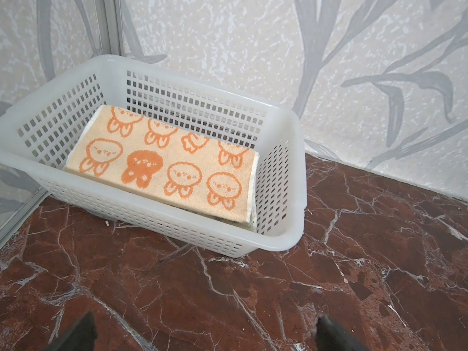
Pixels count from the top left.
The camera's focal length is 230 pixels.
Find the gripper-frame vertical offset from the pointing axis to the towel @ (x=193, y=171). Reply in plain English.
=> The TCP, moving up or down in gripper coordinates to center on the towel @ (x=193, y=171), needs to go 2.4 centimetres down.
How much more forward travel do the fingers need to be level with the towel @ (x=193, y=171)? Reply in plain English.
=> The axial distance from the jaws to the towel is 25.1 centimetres.
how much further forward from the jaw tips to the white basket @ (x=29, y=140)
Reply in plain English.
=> The approach-axis offset between the TCP and the white basket is 22.3 centimetres.
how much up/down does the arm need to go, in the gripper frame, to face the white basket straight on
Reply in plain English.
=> In the eye-in-hand camera, the up/down gap between the gripper's aim and the white basket is 2.4 centimetres up.
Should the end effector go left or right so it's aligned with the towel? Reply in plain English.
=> Relative to the end effector, the towel falls on the left.
